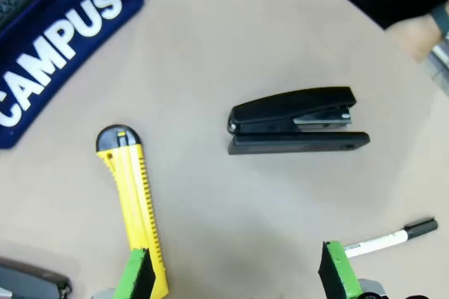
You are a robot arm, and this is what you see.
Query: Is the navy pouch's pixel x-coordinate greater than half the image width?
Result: no
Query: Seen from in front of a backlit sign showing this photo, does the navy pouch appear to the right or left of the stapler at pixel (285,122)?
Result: left
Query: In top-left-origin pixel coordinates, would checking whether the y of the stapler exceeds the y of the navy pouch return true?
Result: yes
